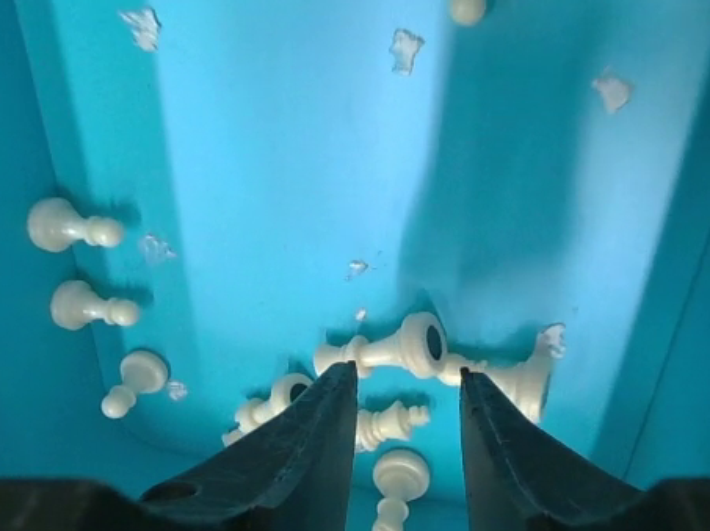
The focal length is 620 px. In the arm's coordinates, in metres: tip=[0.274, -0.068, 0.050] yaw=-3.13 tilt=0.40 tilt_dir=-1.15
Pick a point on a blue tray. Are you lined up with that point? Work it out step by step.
Blue tray: pixel (663, 226)
Where the gripper would land: (426, 314)
Offset right in the image ≈ 0.060 m
Offset up in the image ≈ 0.029 m
Image right, in the arm's axes = (cos(yaw), sin(yaw)) = (cos(-3.13), sin(-3.13)) = (-1.000, -0.012)
Image up, in the arm's axes = (-sin(yaw), cos(yaw)) = (0.012, -1.000)
Move = offset right × image right + offset up × image up = 0.060 × (-1.000, -0.012) + 0.029 × (0.012, -1.000) = (-0.060, -0.030) m
Target = tip + move = (0.274, -0.068) + (-0.060, -0.030) = (0.214, -0.098) m
Distance to move = √((-0.060)² + (-0.030)²) = 0.067 m
Lined up (within 0.02 m)? 0.067 ≥ 0.02, so no
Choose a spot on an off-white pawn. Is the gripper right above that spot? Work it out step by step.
Off-white pawn: pixel (400, 469)
Where the gripper would land: (426, 314)
Offset right in the image ≈ -0.008 m
Offset up in the image ≈ -0.061 m
Image right, in the arm's axes = (cos(yaw), sin(yaw)) = (cos(-3.13), sin(-3.13)) = (-1.000, -0.012)
Image up, in the arm's axes = (-sin(yaw), cos(yaw)) = (0.012, -1.000)
Move = offset right × image right + offset up × image up = -0.008 × (-1.000, -0.012) + (-0.061) × (0.012, -1.000) = (0.007, 0.061) m
Target = tip + move = (0.274, -0.068) + (0.007, 0.061) = (0.281, -0.007) m
Distance to move = √(0.007² + 0.061²) = 0.061 m
Lined up (within 0.02 m)? 0.061 ≥ 0.02, so no
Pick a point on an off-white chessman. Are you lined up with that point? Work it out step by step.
Off-white chessman: pixel (76, 304)
Where the gripper would land: (426, 314)
Offset right in the image ≈ -0.108 m
Offset up in the image ≈ -0.005 m
Image right, in the arm's axes = (cos(yaw), sin(yaw)) = (cos(-3.13), sin(-3.13)) = (-1.000, -0.012)
Image up, in the arm's axes = (-sin(yaw), cos(yaw)) = (0.012, -1.000)
Move = offset right × image right + offset up × image up = -0.108 × (-1.000, -0.012) + (-0.005) × (0.012, -1.000) = (0.108, 0.006) m
Target = tip + move = (0.274, -0.068) + (0.108, 0.006) = (0.382, -0.062) m
Distance to move = √(0.108² + 0.006²) = 0.108 m
Lined up (within 0.02 m)? 0.108 ≥ 0.02, so no
